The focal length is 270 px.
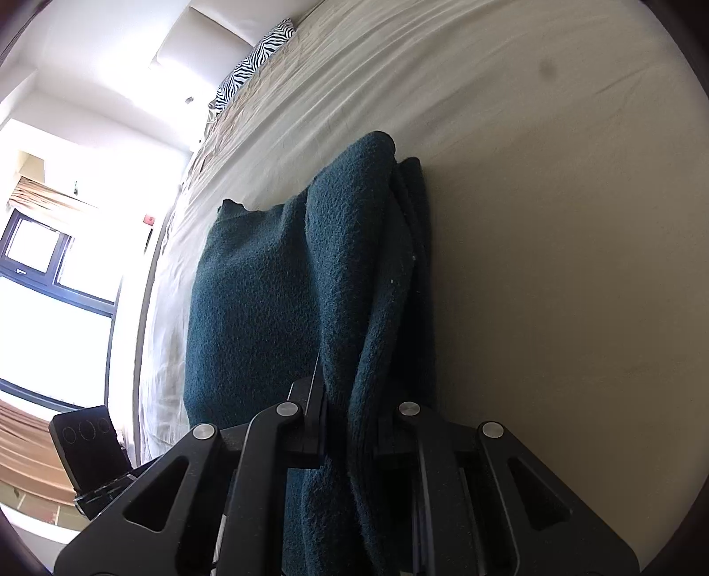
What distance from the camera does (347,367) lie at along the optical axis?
9.0 centimetres

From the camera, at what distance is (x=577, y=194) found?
10.7cm

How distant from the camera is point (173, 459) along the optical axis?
50 millimetres

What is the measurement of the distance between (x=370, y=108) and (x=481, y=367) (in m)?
0.266

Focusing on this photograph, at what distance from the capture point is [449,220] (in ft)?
0.523

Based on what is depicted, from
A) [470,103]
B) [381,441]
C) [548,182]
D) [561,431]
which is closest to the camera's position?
[381,441]

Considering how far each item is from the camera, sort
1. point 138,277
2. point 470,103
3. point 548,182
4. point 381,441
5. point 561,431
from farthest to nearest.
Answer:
point 138,277 > point 470,103 > point 548,182 > point 561,431 > point 381,441

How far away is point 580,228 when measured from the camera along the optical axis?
104mm

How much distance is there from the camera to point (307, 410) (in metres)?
0.079

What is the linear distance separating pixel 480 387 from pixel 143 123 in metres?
2.498

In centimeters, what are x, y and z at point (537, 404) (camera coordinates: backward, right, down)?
(-10.2, 8.7, 5.4)

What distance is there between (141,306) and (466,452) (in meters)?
2.043

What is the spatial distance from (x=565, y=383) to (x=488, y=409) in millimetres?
41

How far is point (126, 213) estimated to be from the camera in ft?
5.949

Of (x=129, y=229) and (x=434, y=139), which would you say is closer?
(x=434, y=139)

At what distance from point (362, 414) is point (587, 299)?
115mm

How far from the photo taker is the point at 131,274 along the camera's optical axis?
195.0cm

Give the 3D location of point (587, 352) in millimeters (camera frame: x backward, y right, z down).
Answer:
(-91, 108, 28)

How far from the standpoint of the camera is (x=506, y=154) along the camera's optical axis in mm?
141

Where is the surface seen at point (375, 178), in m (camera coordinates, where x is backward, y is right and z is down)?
(-0.116, 0.010, -0.050)

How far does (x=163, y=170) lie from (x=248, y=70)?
1.235 meters

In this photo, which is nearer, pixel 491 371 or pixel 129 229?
pixel 491 371

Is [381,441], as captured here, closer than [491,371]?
Yes
